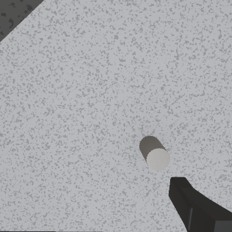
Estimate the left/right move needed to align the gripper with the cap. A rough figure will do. 49 mm to the right
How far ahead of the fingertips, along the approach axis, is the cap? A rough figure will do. 39 mm
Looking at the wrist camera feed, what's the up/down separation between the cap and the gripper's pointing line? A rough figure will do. 2 mm up
